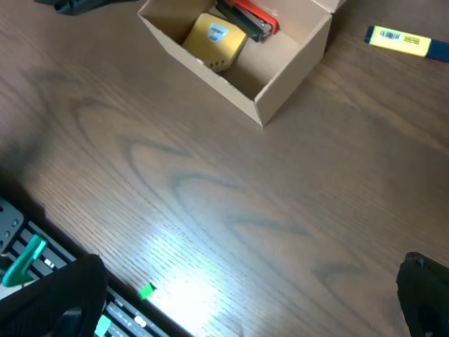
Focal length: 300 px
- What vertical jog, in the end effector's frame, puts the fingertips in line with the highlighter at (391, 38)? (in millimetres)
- 60 mm up
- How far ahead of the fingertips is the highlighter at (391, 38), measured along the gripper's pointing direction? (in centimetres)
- 37.4 cm
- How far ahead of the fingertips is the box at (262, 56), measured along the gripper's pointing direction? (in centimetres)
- 39.8 cm
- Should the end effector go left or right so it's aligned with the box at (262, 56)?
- Right
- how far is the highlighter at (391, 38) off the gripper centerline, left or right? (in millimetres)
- 192 mm right
